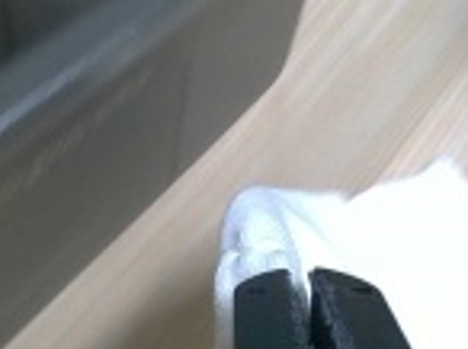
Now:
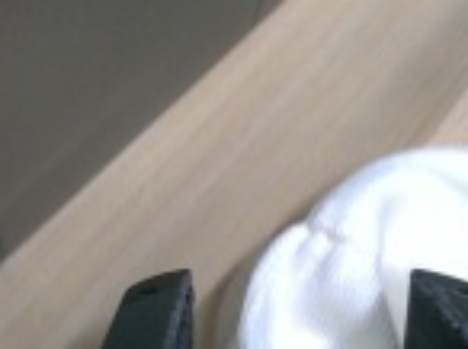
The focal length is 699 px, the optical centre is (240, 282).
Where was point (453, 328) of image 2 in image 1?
on the gripper
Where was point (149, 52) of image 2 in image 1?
[80, 224]
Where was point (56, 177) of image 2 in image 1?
[11, 316]
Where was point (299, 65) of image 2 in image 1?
[205, 215]
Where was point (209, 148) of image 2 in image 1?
[132, 284]
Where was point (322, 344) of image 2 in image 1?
out of view
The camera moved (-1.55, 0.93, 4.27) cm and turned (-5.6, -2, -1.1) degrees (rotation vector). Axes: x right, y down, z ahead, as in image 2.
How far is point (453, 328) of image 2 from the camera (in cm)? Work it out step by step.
In image 1: it moves with the camera, so can't triangulate
Depth: about 8.0 cm
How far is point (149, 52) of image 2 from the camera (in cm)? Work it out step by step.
In image 1: (80, 224)
Lens distortion: small
Corrected for the turn = (80, 224) rotated by (5.6, 2, 1.1) degrees = (105, 152)
Disparity in y = 152 - 52 = 100 px
Pixels from centre = 152 - 282 = -130 px
Depth = (focal length * move down - pixels from centre * move ahead) / disparity = (699 * 0.93 - (-130) * 4.27) / 100 = (650.07 - (-555.1)) / 100 = 1205.17 / 100 = 12.1 cm
